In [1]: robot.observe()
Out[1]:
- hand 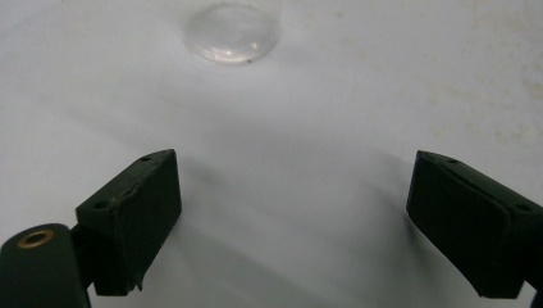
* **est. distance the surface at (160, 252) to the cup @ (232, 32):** 4.2 inches
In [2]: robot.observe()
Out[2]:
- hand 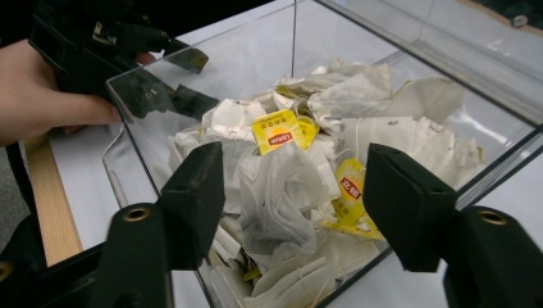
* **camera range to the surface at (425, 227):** 2.7 inches
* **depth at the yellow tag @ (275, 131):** 6.7 inches
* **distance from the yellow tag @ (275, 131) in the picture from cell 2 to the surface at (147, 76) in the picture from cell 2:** 3.2 inches
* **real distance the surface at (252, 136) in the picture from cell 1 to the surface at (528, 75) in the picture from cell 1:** 5.4 inches
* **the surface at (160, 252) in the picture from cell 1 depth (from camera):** 3.7 inches
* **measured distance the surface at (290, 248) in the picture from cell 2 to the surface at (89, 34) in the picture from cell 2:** 7.8 inches
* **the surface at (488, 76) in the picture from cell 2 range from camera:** 11.0 inches
